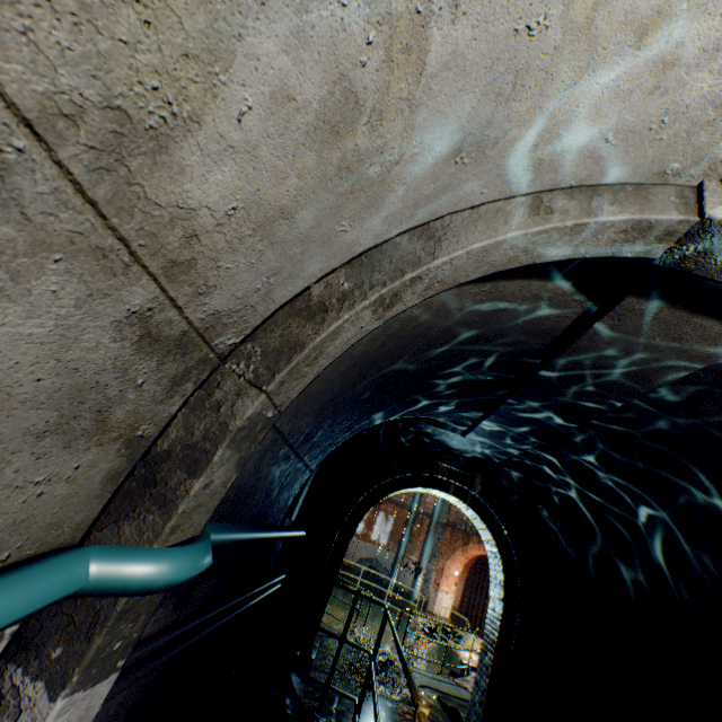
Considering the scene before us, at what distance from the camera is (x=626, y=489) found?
4.34 m

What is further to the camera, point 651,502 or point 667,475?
point 651,502

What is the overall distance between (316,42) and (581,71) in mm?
985

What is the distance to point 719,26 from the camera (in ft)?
3.83

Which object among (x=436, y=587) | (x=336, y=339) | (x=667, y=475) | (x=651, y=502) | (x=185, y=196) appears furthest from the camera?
(x=436, y=587)

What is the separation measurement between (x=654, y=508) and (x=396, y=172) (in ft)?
15.9

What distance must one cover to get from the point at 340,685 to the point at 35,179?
942 centimetres

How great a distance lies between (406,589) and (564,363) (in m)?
20.6

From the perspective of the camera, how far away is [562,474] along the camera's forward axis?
5.32 metres

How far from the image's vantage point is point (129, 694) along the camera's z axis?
1772 mm

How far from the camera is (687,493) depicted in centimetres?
361

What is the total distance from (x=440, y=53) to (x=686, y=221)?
1411 millimetres

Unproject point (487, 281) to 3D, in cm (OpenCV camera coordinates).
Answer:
(81, -51, 229)

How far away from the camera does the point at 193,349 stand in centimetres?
114

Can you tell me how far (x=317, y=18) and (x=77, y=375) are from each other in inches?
37.2

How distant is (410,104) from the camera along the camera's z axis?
1.08 meters

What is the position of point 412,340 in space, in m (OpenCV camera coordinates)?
(0.39, -0.16, 2.72)

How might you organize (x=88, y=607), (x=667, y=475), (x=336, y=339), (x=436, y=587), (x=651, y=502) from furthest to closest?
(x=436, y=587)
(x=651, y=502)
(x=667, y=475)
(x=336, y=339)
(x=88, y=607)

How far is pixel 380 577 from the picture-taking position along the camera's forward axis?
20000 mm

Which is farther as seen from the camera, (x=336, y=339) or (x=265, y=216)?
(x=336, y=339)

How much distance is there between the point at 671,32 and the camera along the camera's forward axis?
117 cm

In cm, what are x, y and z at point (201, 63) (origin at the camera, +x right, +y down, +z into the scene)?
(-30, -56, 68)

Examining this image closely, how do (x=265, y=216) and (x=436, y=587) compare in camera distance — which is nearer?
(x=265, y=216)
